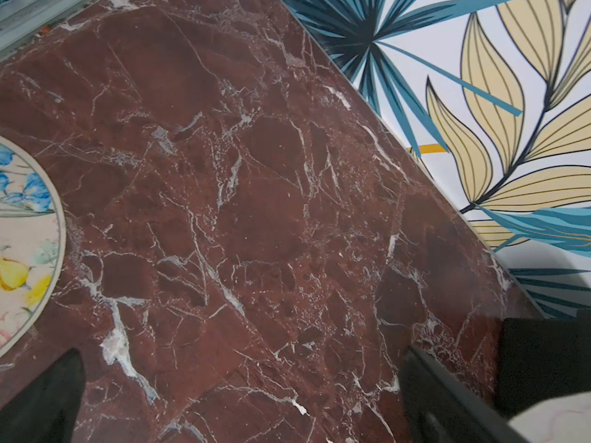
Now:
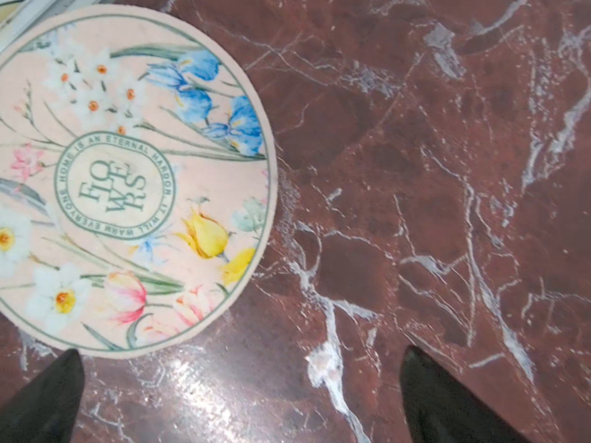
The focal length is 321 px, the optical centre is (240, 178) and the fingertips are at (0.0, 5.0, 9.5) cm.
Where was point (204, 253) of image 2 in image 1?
[8, 287]
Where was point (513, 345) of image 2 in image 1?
[230, 297]
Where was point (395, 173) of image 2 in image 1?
[145, 210]
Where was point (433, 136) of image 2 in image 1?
[165, 186]
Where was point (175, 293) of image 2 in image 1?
out of view
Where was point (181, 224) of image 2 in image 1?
out of view
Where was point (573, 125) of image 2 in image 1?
[236, 173]
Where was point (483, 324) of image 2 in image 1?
[212, 289]
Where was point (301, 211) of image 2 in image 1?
[86, 243]
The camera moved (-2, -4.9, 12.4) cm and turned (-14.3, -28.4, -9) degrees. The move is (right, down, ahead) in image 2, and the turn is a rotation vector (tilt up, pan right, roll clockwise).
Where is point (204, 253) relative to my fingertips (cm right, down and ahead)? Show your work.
In image 1: (8, 287)
Lens distortion: small
Without the rotation = (8, 287) rotated by (14.3, 28.4, 9) degrees = (197, 172)
Parallax in y = 172 - 253 = -81 px
Pixels from centre = 172 - 178 = -6 px
Depth = (focal length · move down - pixels from centre · move ahead) / parallax = (321 · (-4.9) - (-6) · 12.4) / (-81) = (-1572.9 - (-74.4)) / (-81) = -1498.5 / (-81) = 18.5 cm
Right of the camera ≈ -2.1 cm
Down from the camera ≈ 4.0 cm
Offset = (right, down, depth) - fingertips = (-2.1, 4.0, 18.5) - (0.0, 5.0, 9.5) = (-2.1, -1.0, 9.0) cm
Between the fingers? no
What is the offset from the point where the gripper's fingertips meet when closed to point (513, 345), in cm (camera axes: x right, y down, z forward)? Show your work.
In image 1: (230, 297)
Lens distortion: small
Without the rotation = (230, 297) rotated by (14.3, 28.4, 9) degrees = (382, 228)
Parallax in x = 382 - 513 = -131 px
Pixels from centre = 382 - 240 = 142 px
Depth = (focal length · move right - pixels from centre · move ahead) / parallax = (321 · (-2) - 142 · 12.4) / (-131) = (-642 - 1760.8) / (-131) = -2402.8 / (-131) = 18.3 cm
Right of the camera ≈ 15.6 cm
Down from the camera ≈ 8.9 cm
Offset = (right, down, depth) - fingertips = (15.6, 8.9, 18.3) - (0.0, 5.0, 9.5) = (15.6, 3.9, 8.8) cm
Between the fingers? no
